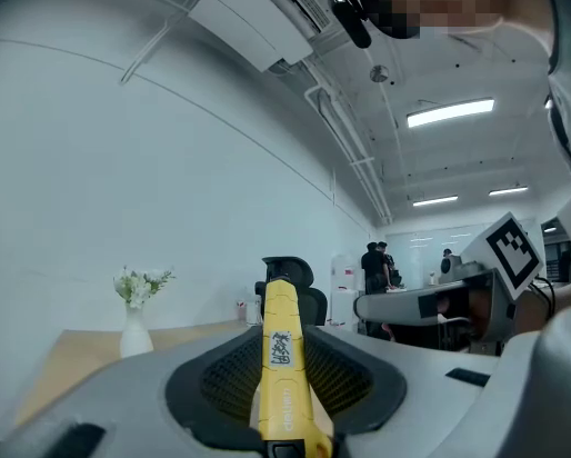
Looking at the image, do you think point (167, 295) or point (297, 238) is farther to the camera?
point (297, 238)

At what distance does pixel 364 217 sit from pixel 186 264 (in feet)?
13.323

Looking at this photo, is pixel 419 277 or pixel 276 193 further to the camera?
pixel 419 277

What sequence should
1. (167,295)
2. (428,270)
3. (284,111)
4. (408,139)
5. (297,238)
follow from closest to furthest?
1. (167,295)
2. (297,238)
3. (284,111)
4. (408,139)
5. (428,270)

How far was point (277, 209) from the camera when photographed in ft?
4.648

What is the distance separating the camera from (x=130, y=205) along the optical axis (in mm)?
601

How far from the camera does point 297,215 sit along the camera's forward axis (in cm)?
163.5

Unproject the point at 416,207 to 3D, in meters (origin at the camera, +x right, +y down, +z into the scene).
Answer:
(3.877, -0.708, 4.296)

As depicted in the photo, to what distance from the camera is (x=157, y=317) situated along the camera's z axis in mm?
606

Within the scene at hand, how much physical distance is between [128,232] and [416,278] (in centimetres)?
569.2

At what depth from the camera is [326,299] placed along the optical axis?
0.704 metres

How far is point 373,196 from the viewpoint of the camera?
3249 mm

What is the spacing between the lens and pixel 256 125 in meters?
1.361

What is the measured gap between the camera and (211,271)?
0.879 metres

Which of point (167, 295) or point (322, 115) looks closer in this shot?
point (167, 295)

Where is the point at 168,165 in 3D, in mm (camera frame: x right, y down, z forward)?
(-618, -351, 763)

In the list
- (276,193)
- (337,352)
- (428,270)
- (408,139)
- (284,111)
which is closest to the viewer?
(337,352)

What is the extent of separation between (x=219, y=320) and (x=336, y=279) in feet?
5.046

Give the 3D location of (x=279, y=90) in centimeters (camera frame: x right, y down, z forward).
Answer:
(-6.7, -168.8, 174.7)

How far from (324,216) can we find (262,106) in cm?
144.1

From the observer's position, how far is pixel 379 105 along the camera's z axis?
2.161m

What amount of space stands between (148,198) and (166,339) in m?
0.647

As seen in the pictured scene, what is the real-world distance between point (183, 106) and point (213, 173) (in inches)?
19.83
